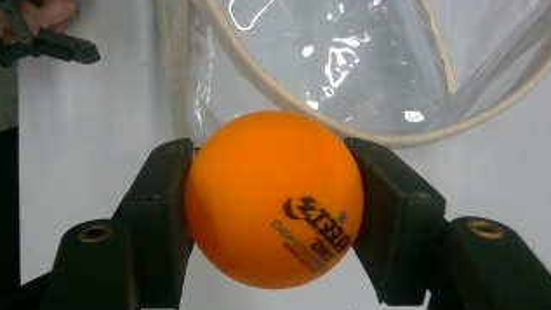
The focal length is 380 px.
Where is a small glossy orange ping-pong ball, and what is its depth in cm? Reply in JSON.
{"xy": [275, 192], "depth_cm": 8.3}
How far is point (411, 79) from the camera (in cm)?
33.3
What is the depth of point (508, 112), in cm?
31.8
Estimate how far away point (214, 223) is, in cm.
8.7
